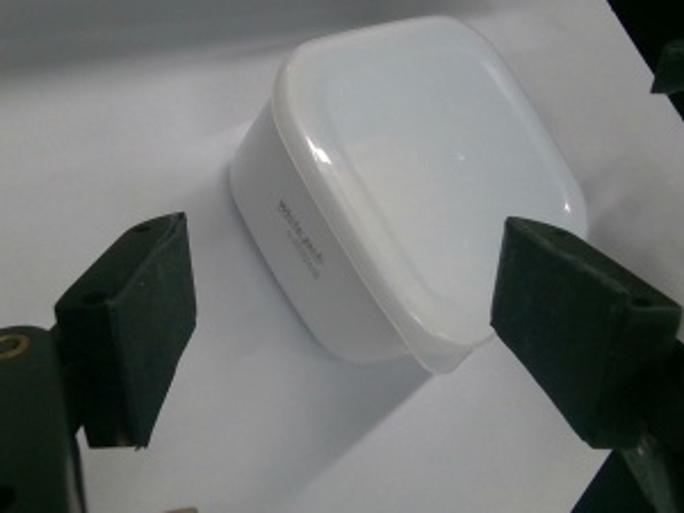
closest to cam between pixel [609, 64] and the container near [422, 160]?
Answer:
the container near [422, 160]
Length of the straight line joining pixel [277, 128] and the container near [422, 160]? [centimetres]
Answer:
approx. 5.1 cm
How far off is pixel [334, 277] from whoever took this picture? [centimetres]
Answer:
approx. 16.7 cm
